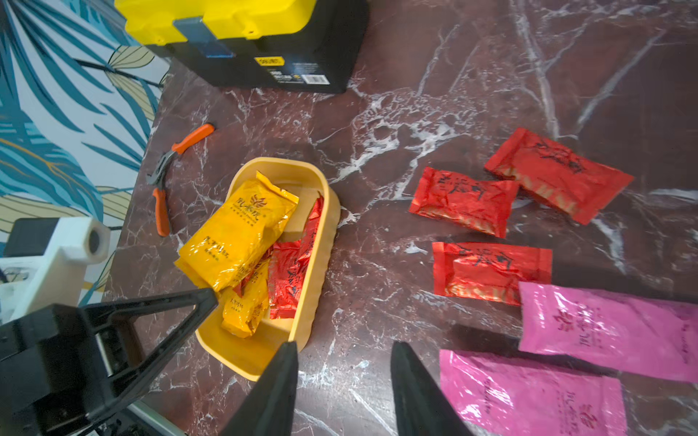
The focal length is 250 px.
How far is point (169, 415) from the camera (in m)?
0.396
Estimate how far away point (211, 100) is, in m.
0.528
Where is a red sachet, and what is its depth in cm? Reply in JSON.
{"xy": [568, 182], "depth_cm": 22.9}
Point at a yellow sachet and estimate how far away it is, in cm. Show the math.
Pixel: (224, 250)
Endpoints: (215, 212), (262, 255)
Size in pixels = sqrt((262 - 215)^2 + (255 - 212)^2) = 64 px
Physical size ≈ 5.7 cm
Distance from the camera = focal length * physical size / size in pixels = 250 * 5.7 / 64 = 22.3 cm
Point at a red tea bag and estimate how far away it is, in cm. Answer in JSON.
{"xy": [456, 198], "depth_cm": 26.0}
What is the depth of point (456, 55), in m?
0.327
